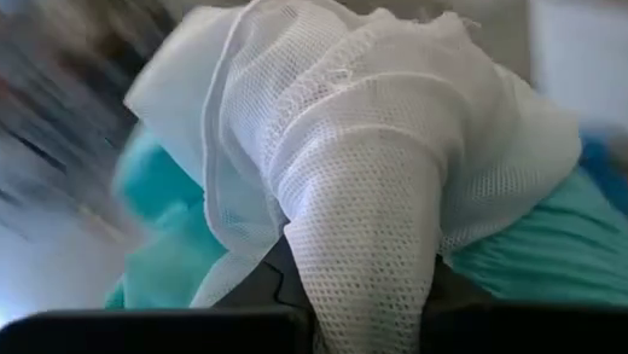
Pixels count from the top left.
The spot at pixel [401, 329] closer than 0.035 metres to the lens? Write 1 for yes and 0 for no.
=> 0
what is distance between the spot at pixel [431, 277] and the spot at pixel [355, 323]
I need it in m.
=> 0.016 metres
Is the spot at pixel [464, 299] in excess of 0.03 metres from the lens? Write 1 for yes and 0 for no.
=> 1
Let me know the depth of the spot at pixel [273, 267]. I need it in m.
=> 0.072 metres
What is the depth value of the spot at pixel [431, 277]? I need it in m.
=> 0.070 metres
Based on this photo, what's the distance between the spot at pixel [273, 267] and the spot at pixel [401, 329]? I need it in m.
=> 0.024 metres
